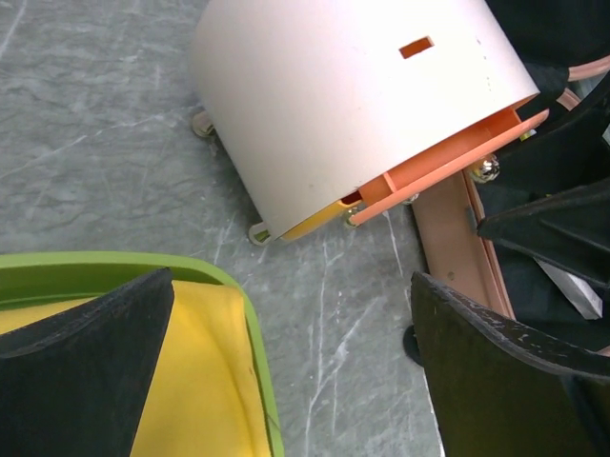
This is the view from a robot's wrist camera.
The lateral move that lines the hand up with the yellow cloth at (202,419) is 0.063 m left.
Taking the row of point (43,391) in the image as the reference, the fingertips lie above it.
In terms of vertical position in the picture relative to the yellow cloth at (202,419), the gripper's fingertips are further up.
